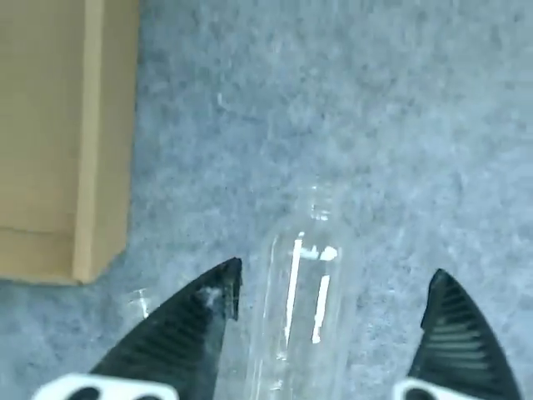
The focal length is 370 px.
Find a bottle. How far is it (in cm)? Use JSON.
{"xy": [306, 292], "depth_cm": 17.9}
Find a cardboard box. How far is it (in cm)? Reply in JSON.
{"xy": [69, 50], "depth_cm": 15.7}
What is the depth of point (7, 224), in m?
0.17
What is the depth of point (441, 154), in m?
0.17
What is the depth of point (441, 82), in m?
0.16
